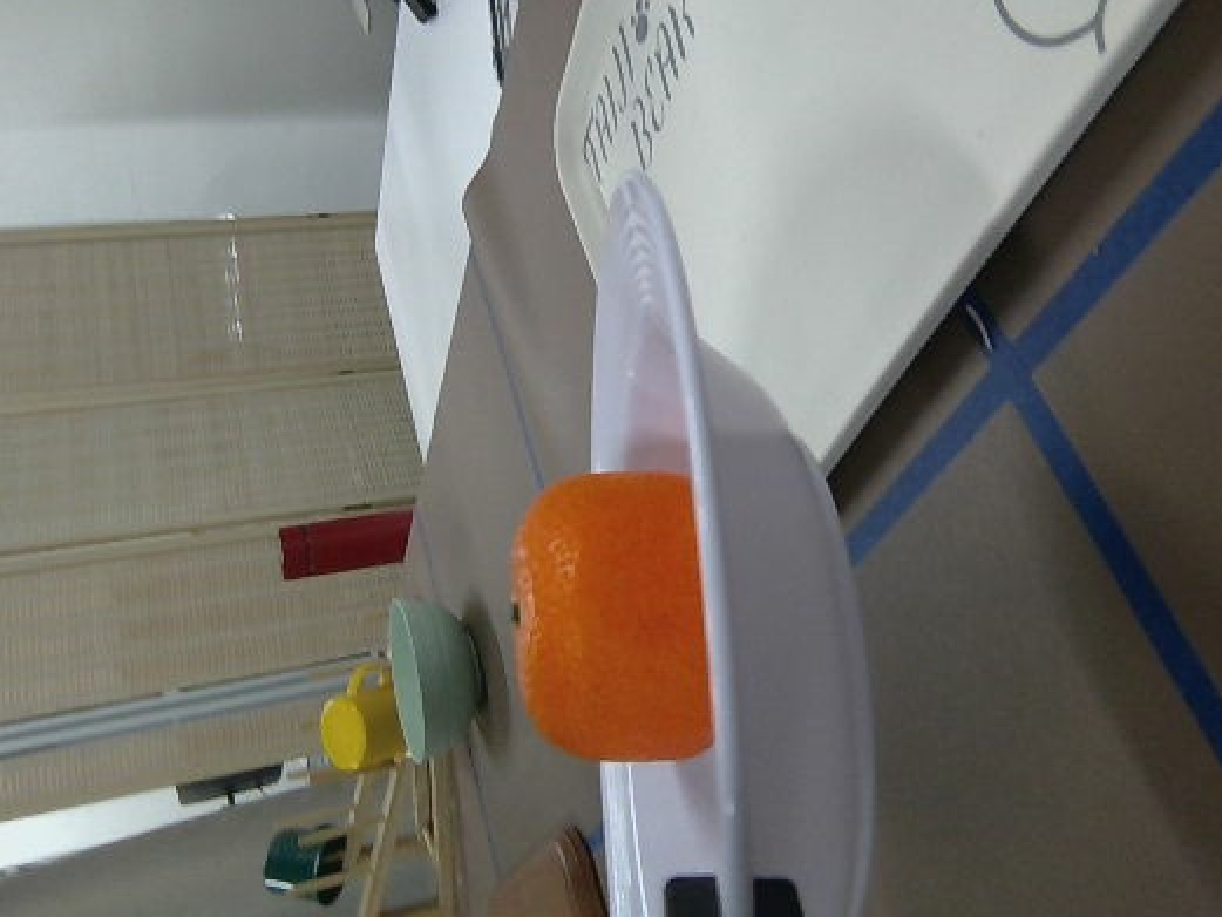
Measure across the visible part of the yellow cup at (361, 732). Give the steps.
Actual span ≈ 8.2 cm
Endpoints: (349, 679), (369, 768)
Apparent span = sqrt((369 - 349)^2 + (768 - 679)^2) = 91 px
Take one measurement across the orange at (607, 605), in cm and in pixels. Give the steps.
Actual span ≈ 4.9 cm
Endpoints: (598, 474), (619, 759)
Apparent span = sqrt((619 - 598)^2 + (759 - 474)^2) = 286 px
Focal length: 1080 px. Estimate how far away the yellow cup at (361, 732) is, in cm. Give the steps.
Distance from the camera = focal length * actual span / apparent span = 1080 * 8.2 / 91 = 97.3 cm
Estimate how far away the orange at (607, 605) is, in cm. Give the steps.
Distance from the camera = focal length * actual span / apparent span = 1080 * 4.9 / 286 = 18.5 cm
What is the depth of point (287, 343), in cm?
226.8
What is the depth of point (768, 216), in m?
0.39
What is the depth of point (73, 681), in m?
1.79
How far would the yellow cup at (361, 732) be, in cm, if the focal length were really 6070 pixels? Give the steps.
Distance from the camera = focal length * actual span / apparent span = 6070 * 8.2 / 91 = 547.0 cm
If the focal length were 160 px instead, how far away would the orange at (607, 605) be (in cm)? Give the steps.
Distance from the camera = focal length * actual span / apparent span = 160 * 4.9 / 286 = 2.7 cm
